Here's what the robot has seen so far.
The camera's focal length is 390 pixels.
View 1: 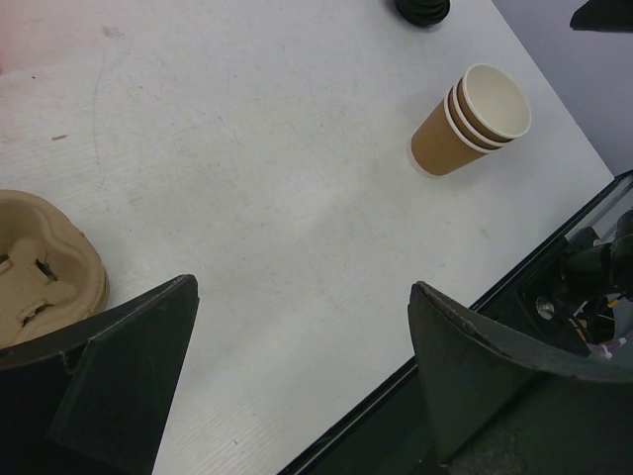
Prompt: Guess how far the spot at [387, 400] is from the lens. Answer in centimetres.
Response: 38.1

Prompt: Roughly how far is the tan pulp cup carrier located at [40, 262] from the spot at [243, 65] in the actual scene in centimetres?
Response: 28.9

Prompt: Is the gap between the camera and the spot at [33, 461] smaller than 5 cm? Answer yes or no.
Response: No

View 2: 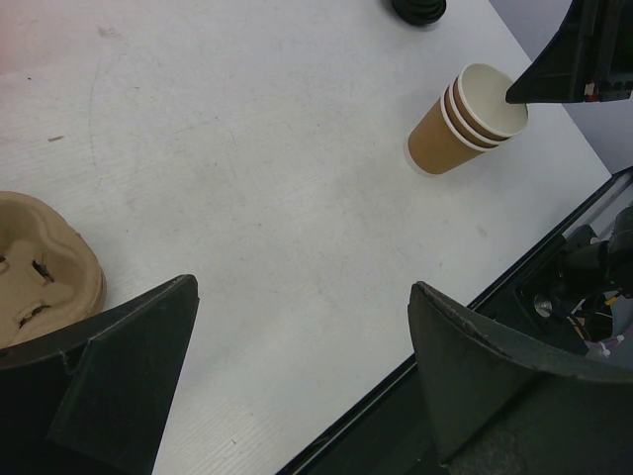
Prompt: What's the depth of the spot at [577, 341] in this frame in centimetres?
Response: 49.9

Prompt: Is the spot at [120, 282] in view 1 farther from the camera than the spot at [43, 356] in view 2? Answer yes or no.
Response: Yes

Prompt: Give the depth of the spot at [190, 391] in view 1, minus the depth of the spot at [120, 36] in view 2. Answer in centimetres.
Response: -7.1

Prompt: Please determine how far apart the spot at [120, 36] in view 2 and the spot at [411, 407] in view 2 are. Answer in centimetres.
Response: 47.7

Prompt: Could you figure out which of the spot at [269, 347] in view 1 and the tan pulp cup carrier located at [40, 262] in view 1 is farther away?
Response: spot at [269, 347] in view 1

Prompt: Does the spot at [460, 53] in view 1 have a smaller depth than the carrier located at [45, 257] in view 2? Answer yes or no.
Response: No

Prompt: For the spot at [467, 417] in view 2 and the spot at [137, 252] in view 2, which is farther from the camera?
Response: spot at [137, 252] in view 2

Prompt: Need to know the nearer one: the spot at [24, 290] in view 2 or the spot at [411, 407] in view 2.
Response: spot at [24, 290] in view 2

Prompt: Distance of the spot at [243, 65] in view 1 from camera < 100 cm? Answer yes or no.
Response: Yes

